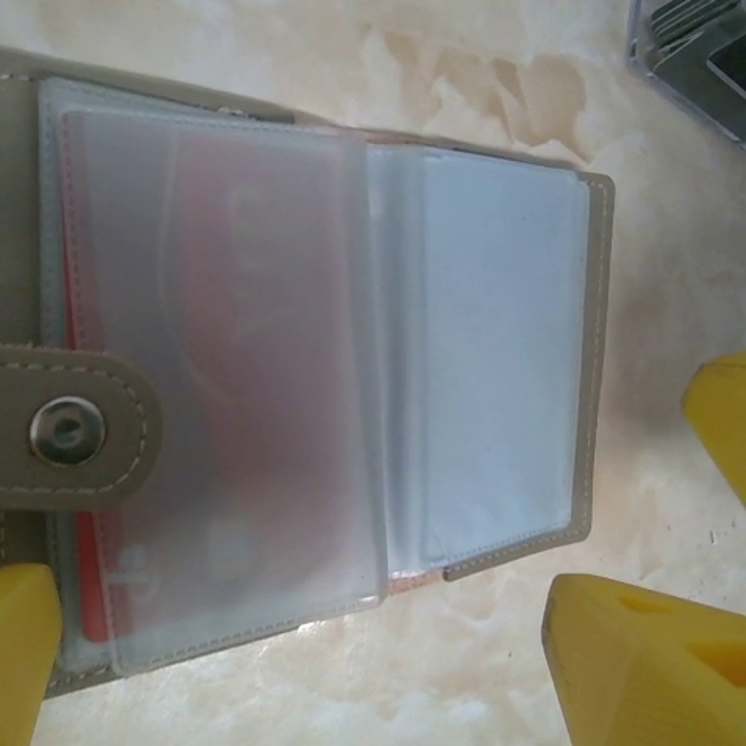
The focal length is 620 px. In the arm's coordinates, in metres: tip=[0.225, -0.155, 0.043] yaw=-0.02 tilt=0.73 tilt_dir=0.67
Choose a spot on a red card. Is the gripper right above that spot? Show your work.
Red card: at (230, 355)
Spot straight below the gripper: (231, 560)
Error right in the picture: about -0.001 m
Error up in the picture: about 0.038 m
Picture right, in the arm's axes = (cos(yaw), sin(yaw)) = (cos(-0.02), sin(-0.02)) = (1.000, -0.020)
Picture up, in the arm's axes = (-sin(yaw), cos(yaw)) = (0.020, 1.000)
Move = error right * picture right + error up * picture up = -0.001 * (1.000, -0.020) + 0.038 * (0.020, 1.000) = (0.000, 0.038) m
Target = tip + move = (0.225, -0.155) + (0.000, 0.038) = (0.225, -0.117) m
Length of the move = sqrt(0.000^2 + 0.038^2) = 0.038 m
Lined up (within 0.02 m)? 0.038 >= 0.02, so no
